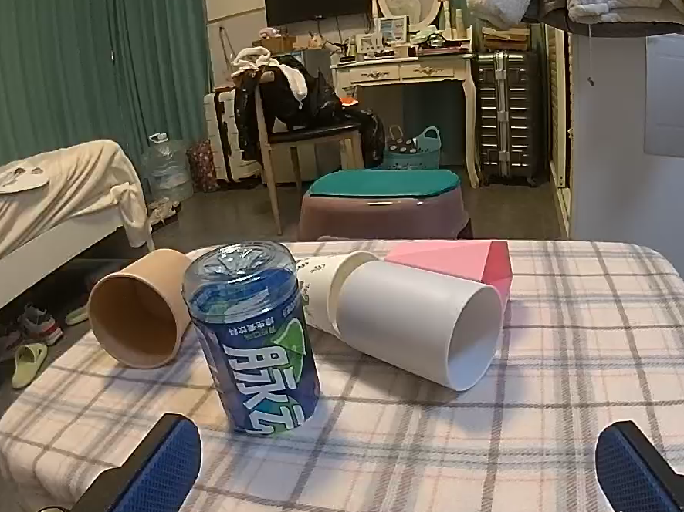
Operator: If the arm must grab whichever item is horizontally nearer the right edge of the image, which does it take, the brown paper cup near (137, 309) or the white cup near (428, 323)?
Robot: the white cup
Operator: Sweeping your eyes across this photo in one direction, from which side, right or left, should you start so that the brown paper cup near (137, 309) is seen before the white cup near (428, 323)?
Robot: left
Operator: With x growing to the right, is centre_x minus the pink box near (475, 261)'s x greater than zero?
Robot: no
